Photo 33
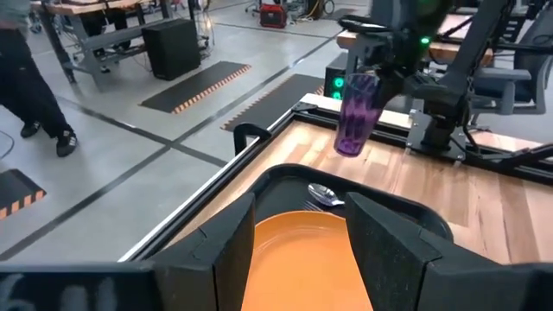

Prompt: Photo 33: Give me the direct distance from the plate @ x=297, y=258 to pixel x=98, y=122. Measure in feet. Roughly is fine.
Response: 9

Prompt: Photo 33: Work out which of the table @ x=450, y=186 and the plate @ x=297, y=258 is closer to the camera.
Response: plate

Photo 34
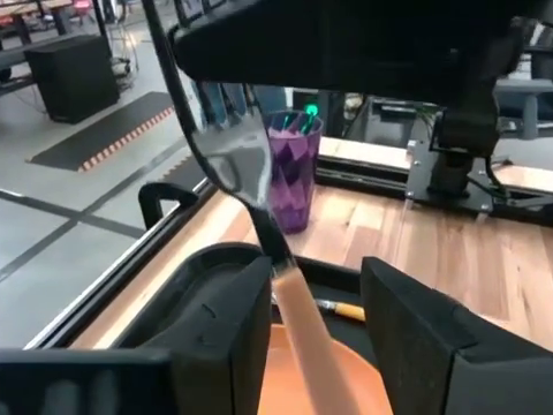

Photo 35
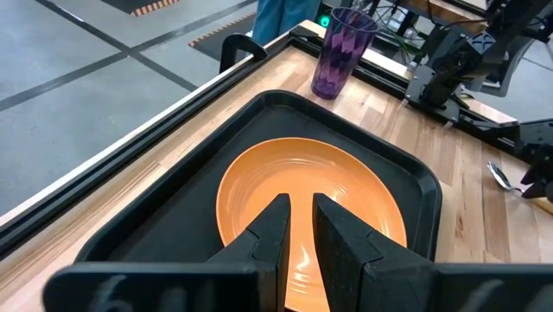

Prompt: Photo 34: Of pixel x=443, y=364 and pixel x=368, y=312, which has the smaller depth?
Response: pixel x=443, y=364

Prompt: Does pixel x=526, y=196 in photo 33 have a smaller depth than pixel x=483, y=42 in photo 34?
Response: No.

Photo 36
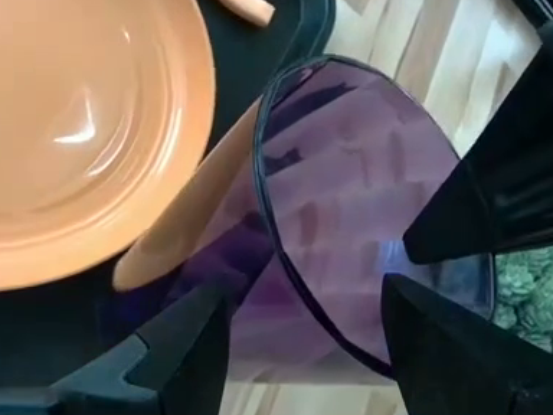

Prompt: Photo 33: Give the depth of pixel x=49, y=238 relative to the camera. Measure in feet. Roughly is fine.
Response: 5

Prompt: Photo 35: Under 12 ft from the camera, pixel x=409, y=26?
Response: Yes.

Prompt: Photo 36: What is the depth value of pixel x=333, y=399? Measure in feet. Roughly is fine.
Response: 1

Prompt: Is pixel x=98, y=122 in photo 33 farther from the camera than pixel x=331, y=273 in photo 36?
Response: Yes.

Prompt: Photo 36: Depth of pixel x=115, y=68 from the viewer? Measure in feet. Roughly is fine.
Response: 1

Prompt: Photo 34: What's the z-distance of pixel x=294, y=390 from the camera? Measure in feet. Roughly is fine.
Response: 1

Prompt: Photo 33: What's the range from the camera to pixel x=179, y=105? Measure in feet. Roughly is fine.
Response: 9

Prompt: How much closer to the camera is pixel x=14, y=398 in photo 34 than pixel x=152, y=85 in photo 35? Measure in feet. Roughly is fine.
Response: 6

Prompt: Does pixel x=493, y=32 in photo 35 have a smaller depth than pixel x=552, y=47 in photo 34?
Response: Yes.

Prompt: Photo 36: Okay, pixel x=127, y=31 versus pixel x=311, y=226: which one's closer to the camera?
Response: pixel x=311, y=226

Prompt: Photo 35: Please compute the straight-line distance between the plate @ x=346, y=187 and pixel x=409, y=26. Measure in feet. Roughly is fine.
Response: 10

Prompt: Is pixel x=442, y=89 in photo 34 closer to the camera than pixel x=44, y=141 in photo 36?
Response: Yes.

